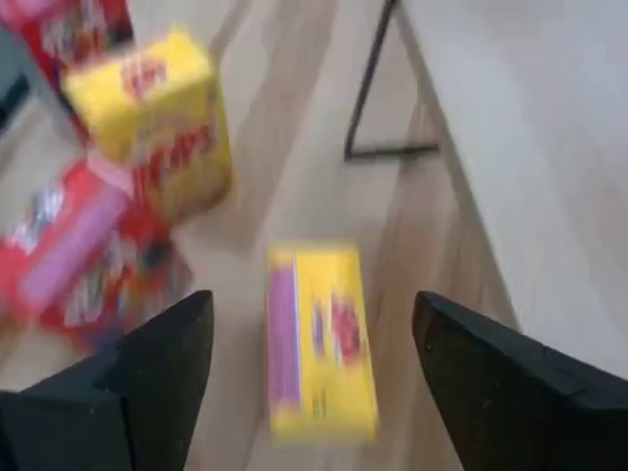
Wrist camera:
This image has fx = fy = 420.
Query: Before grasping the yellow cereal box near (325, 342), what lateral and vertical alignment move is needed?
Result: right: 0.9 cm, down: 4.1 cm
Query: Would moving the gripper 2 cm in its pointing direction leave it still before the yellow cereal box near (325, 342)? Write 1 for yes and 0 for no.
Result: 1
